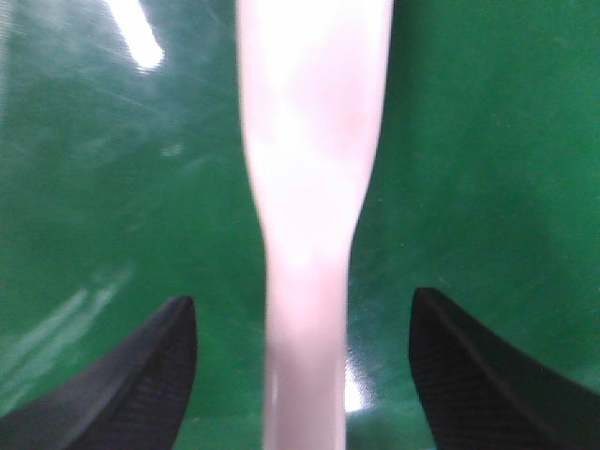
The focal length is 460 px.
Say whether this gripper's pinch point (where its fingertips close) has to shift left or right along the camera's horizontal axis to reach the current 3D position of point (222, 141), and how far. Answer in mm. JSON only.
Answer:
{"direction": "left", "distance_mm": 31}

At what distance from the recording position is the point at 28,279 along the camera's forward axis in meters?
0.20

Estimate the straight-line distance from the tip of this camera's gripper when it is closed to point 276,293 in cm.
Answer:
1.6

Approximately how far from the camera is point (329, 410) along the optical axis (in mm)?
136

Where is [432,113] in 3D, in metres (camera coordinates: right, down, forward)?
(0.053, -0.039, 0.187)

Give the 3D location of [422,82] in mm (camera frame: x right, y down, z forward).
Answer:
(48, -50, 183)

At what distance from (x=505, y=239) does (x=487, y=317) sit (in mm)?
40

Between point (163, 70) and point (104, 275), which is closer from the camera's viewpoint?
point (163, 70)

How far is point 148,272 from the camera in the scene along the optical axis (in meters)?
0.20

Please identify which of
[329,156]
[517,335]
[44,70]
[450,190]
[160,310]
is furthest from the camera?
[517,335]

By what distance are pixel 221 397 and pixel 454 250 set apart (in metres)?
0.13

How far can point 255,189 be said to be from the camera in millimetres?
133

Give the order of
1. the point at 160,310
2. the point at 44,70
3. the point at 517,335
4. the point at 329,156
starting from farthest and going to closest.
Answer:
the point at 517,335 > the point at 44,70 > the point at 329,156 > the point at 160,310

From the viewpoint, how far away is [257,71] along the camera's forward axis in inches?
4.88

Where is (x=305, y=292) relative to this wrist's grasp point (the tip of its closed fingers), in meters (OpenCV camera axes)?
(0.001, -0.006, 0.012)

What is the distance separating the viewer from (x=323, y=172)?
0.426 ft

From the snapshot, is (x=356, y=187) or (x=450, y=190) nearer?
(x=356, y=187)

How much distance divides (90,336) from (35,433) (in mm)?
162

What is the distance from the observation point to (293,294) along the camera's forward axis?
13.2 cm

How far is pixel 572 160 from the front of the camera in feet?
0.65

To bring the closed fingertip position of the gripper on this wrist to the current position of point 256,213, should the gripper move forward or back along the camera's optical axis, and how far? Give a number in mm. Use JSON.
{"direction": "forward", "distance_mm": 75}

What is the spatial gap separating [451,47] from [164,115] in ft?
0.38

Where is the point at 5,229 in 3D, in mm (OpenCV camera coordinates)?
(-122, 8, 191)

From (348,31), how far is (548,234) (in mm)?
143

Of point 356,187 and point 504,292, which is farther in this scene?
point 504,292

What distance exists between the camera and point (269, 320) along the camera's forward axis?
0.447 ft

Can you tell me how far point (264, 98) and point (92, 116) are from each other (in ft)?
0.29
